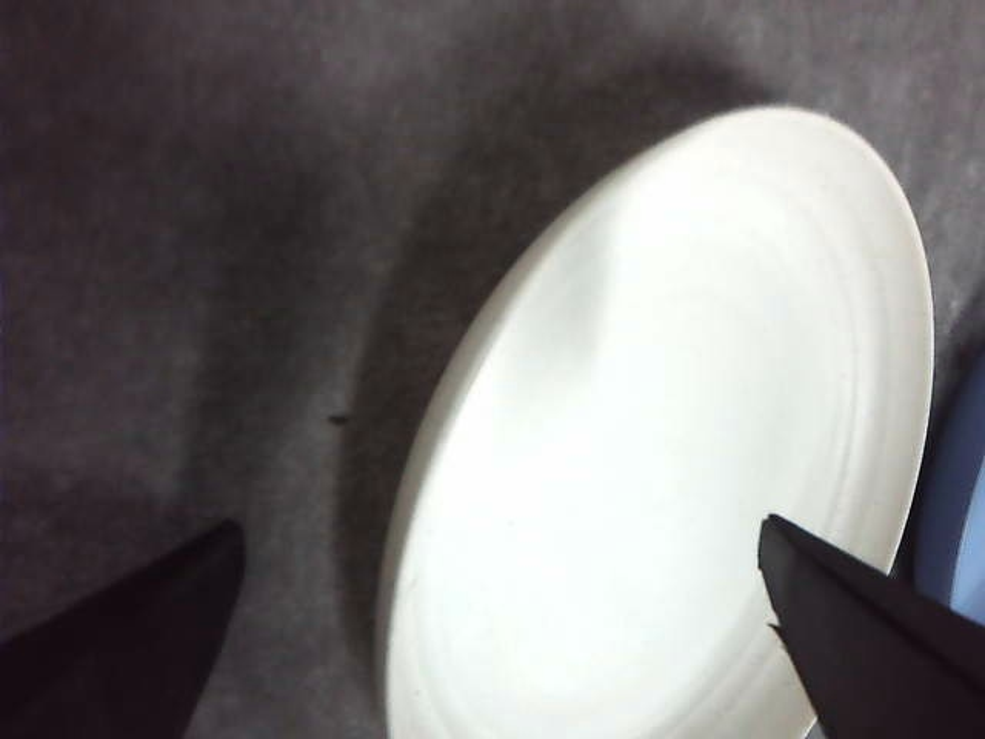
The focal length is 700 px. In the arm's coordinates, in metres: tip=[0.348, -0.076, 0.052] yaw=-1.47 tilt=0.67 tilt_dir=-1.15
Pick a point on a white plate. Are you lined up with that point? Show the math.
White plate: pixel (699, 361)
Where the gripper would land, going straight down: (433, 498)
Offset right in the image ≈ 0.084 m
Offset up in the image ≈ 0.021 m
Image right, in the arm's axes = (cos(yaw), sin(yaw)) = (cos(-1.47), sin(-1.47)) = (0.101, -0.995)
Image up, in the arm's axes = (-sin(yaw), cos(yaw)) = (0.995, 0.101)
Move = offset right * image right + offset up * image up = 0.084 * (0.101, -0.995) + 0.021 * (0.995, 0.101) = (0.029, -0.081) m
Target = tip + move = (0.348, -0.076) + (0.029, -0.081) = (0.377, -0.157) m
Distance to move = sqrt(0.029^2 + (-0.081)^2) = 0.086 m
Lined up (within 0.02 m)? 0.086 >= 0.02, so no
